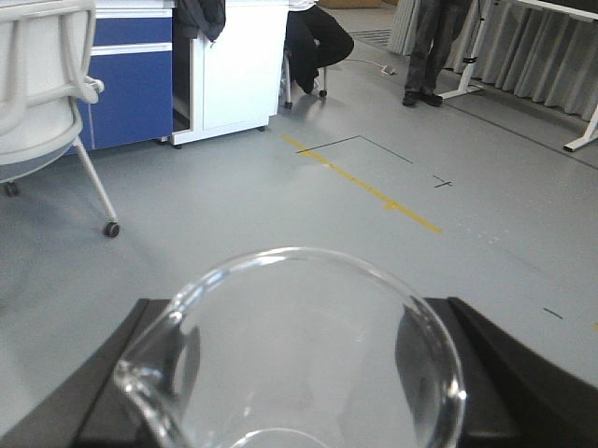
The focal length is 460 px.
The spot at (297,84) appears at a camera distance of 3.4 m.
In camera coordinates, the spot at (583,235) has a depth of 2.2 m.
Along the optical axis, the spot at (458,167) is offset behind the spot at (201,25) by 0.6 m.
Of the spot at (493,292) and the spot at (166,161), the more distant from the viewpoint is the spot at (166,161).
